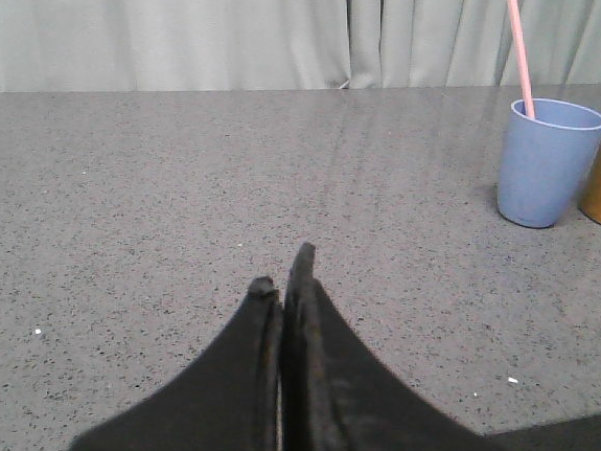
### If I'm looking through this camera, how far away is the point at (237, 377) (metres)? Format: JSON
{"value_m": 0.077}

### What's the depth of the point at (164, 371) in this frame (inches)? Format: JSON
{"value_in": 12.7}

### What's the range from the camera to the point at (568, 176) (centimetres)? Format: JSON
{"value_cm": 45.5}

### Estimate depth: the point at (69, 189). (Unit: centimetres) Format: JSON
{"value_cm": 51.1}

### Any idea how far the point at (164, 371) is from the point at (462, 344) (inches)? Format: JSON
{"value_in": 7.8}

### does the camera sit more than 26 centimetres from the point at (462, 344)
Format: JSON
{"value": true}

